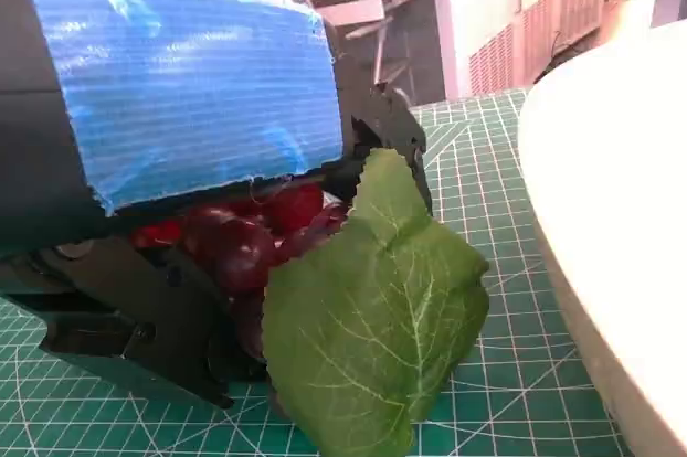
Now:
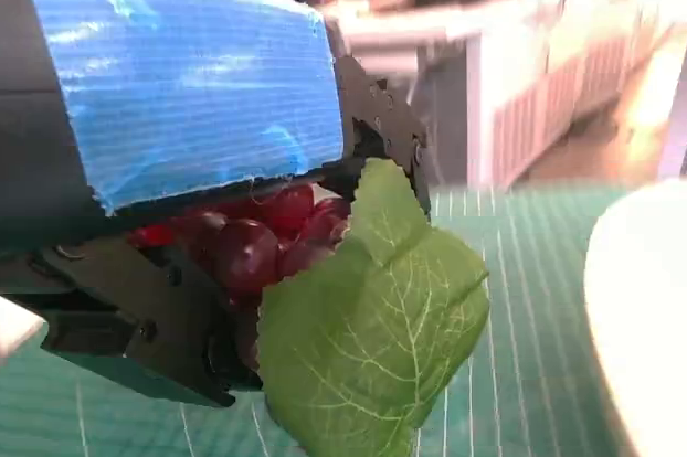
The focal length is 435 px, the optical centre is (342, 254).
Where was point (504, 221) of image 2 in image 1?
[476, 123]
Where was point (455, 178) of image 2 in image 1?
hidden
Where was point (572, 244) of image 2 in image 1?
hidden
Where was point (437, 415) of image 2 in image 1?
hidden
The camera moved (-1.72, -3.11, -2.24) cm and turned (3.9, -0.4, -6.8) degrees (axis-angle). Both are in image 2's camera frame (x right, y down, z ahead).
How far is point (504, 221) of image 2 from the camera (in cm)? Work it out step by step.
Same point in image 1: (476, 123)
Lens distortion: small
With the camera's turn undone = (476, 123) rotated by (-3.9, 0.4, 6.8) degrees = (490, 171)
Shift in y = 171 − 221 = -50 px
Pixels from centre = 171 − 254 = -83 px
Depth = (focal length × move down − pixels from centre × move ahead) / shift = (435 × (-3.11) − (-83) × (-2.24)) / (-50) = (-1352.85 − 185.92) / (-50) = -1538.77 / (-50) = 30.8 cm
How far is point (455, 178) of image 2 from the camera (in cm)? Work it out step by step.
Same point in image 1: hidden, so can't triangulate
Depth ≈ 196.3 cm
